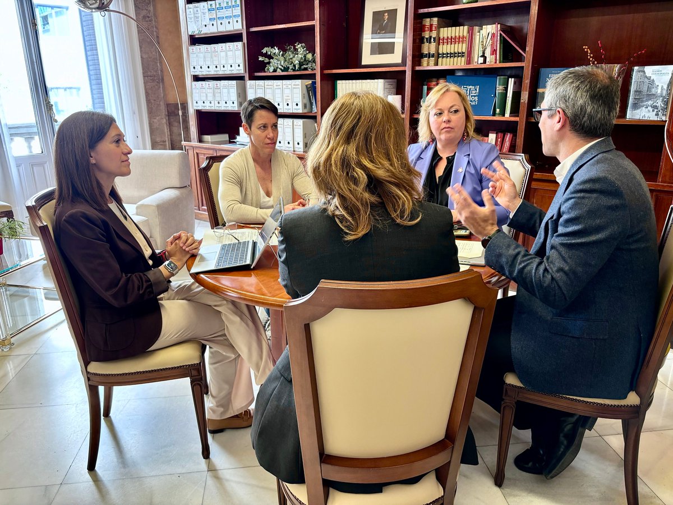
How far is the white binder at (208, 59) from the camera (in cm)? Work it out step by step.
Opposite edges: (207, 44), (208, 74)
True span ≈ 28.3 cm
Span in pixels = √((208 − 207)² + (74 − 44)²) = 30 px
Focal length ≈ 490 px
Depth = focal length × true span / span in pixels = 490 × 28.3 / 30 = 462.2 cm
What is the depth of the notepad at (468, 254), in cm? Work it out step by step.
Opposite edges: (457, 252), (484, 252)
True span ≈ 9.9 cm
Span in pixels = 484 − 457 = 27 px
Depth = focal length × true span / span in pixels = 490 × 9.9 / 27 = 179.7 cm
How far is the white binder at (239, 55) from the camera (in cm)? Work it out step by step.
Opposite edges: (238, 42), (239, 73)
True span ≈ 28.9 cm
Span in pixels = √((239 − 238)² + (73 − 42)²) = 31 px
Depth = focal length × true span / span in pixels = 490 × 28.9 / 31 = 456.8 cm
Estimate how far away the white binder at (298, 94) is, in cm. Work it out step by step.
Opposite edges: (296, 80), (296, 112)
True span ≈ 28.6 cm
Span in pixels = 112 − 80 = 32 px
Depth = focal length × true span / span in pixels = 490 × 28.6 / 32 = 437.9 cm
